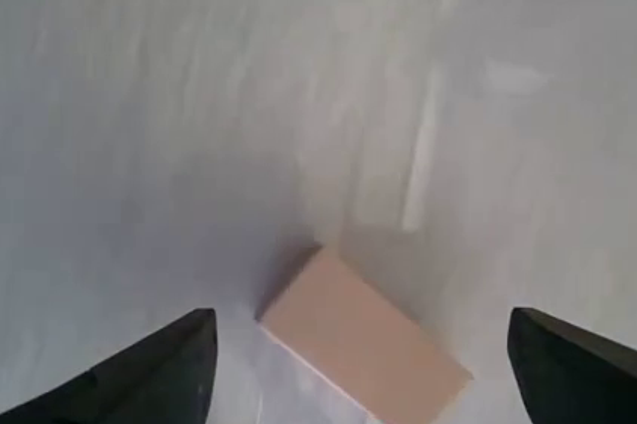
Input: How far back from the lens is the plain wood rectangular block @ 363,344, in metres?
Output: 0.143
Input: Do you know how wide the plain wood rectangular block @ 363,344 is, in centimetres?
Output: 3.0
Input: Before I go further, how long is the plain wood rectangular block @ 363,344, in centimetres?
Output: 6.1
